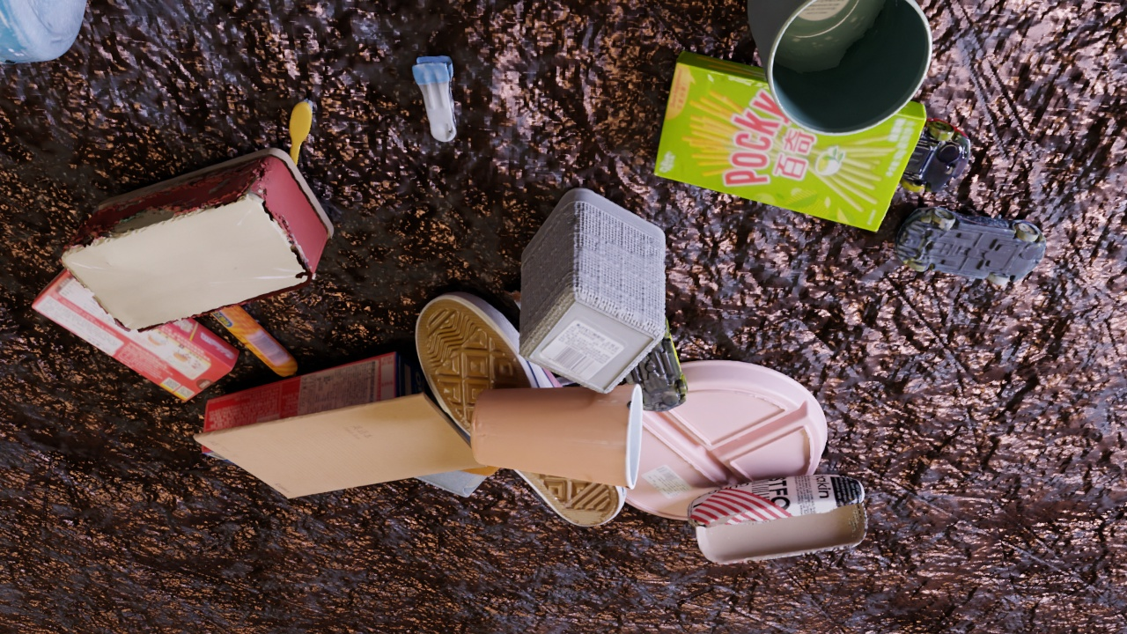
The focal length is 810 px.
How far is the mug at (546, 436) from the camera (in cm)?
61.9
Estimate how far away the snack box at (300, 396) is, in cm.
73.4
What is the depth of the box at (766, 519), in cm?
76.6
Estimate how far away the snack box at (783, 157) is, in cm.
53.0
